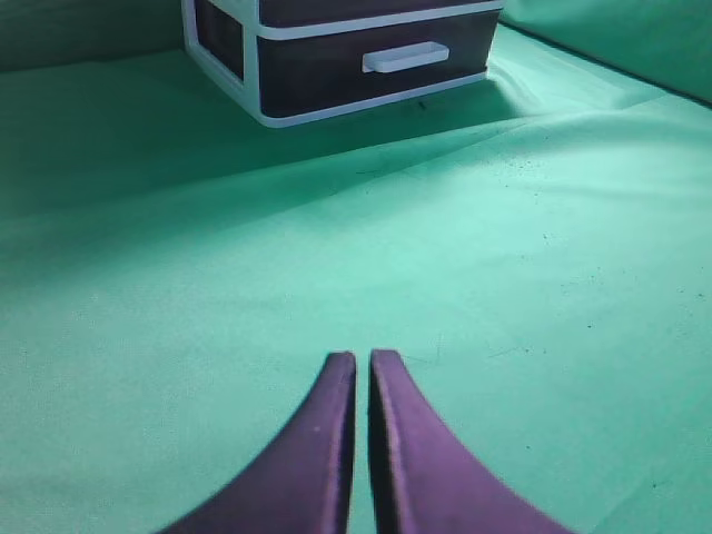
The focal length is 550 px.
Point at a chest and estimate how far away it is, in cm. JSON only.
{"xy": [334, 55], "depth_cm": 58.3}
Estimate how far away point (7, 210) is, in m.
0.44
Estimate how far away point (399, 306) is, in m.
0.40
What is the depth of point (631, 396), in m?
0.36
